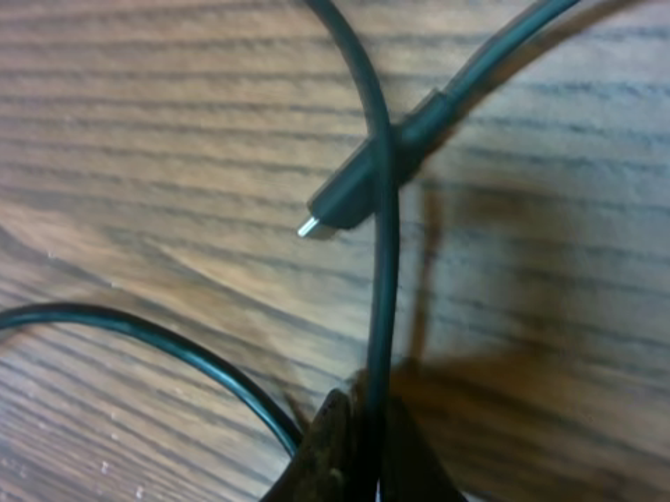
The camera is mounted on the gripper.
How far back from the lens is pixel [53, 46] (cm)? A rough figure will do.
14 centimetres.
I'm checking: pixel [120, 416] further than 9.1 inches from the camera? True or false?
False.
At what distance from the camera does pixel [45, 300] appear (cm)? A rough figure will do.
14 centimetres.
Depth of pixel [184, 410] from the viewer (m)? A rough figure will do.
0.12 metres.
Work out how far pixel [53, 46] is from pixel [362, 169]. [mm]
102 millimetres.
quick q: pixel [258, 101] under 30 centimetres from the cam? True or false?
True.
